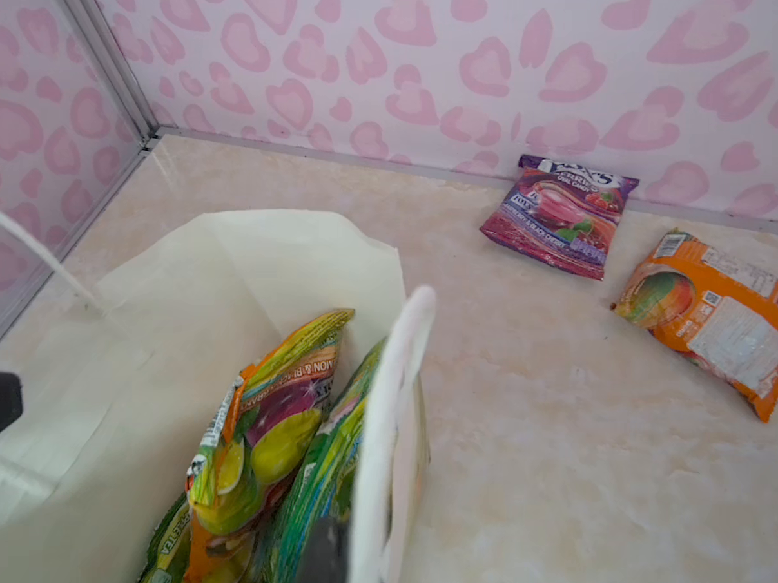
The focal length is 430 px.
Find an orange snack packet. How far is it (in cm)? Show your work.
Pixel: (714, 308)
Edge pixels: (691, 361), (753, 266)
Size in the image = sqrt((753 - 691)**2 + (361 - 266)**2) = 113 px
Real size ~ 10.9 cm
Depth = focal length * real size / size in the image = 430 * 10.9 / 113 = 41.5 cm
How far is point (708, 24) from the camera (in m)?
0.39
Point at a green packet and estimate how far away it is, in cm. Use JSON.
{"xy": [327, 469], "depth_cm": 20.9}
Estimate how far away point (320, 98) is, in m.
0.59
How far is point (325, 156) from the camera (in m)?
0.64
